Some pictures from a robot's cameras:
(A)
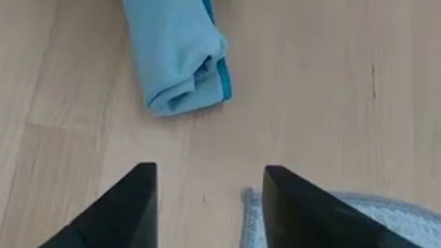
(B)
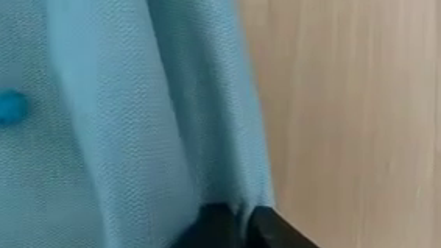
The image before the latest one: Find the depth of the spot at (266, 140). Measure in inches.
I'd say 12 inches.
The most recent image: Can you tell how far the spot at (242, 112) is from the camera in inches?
Somewhere near 4 inches.
